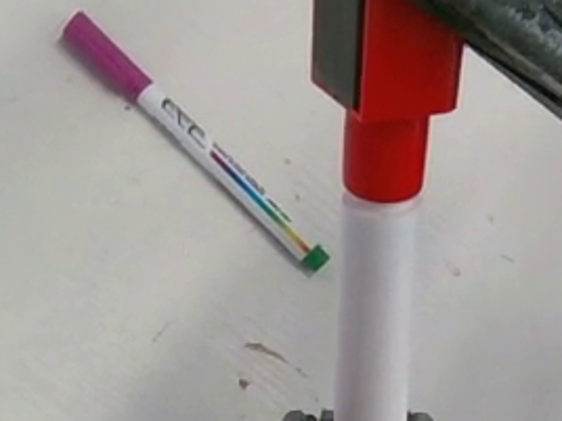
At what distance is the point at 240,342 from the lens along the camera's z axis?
34.9 cm

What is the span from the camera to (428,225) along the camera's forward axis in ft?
1.316

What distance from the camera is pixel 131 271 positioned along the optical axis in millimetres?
348

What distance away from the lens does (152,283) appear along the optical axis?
34.8 cm

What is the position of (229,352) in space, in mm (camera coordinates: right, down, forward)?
(-19, 54, 346)

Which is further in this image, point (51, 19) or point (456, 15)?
point (51, 19)

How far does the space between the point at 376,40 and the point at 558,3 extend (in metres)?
0.017

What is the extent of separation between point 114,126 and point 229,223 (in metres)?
0.058

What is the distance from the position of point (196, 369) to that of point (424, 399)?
0.311ft

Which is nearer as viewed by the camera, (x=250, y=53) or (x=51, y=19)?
(x=51, y=19)

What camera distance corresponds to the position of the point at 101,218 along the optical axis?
354mm

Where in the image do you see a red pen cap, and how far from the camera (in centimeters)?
(386, 17), 8.4 centimeters

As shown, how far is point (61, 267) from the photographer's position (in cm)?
34.0

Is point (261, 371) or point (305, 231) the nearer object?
point (261, 371)

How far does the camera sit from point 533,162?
0.436 m

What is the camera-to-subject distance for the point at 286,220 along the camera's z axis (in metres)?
0.370

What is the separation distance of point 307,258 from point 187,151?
6.4 cm

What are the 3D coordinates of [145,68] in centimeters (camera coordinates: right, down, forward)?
(-5.4, -5.7, 38.9)
